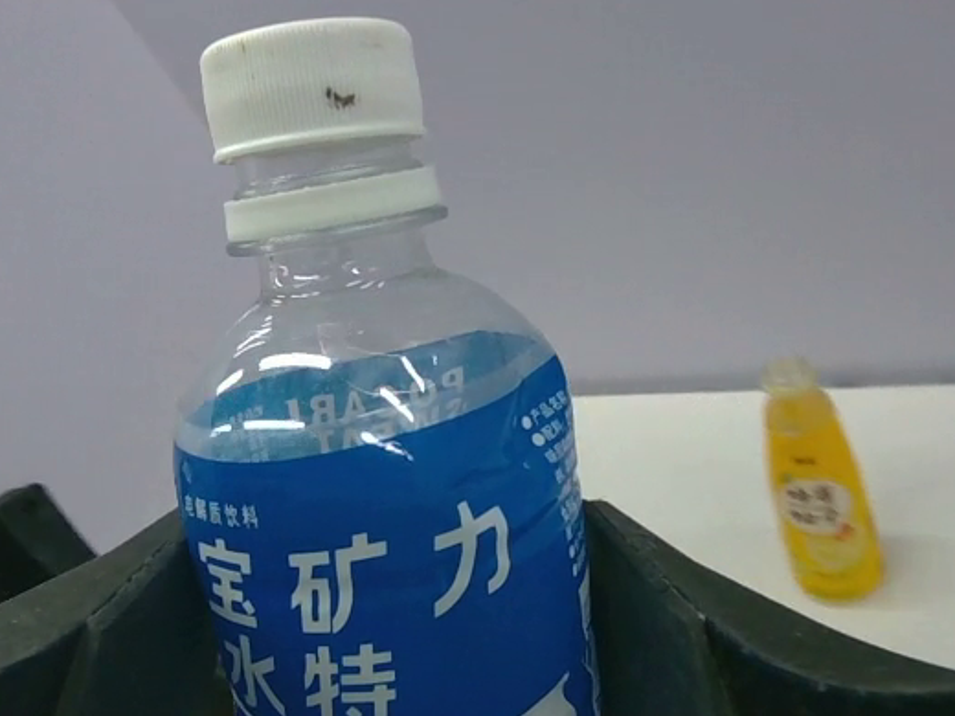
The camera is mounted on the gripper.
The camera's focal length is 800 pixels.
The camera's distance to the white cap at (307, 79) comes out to 10.8cm.
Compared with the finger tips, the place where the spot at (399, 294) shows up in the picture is higher.
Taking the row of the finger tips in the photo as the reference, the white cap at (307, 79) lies above it.
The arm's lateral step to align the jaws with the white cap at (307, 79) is 1.2cm to the left.
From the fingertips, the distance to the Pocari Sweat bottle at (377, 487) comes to 5.2cm.
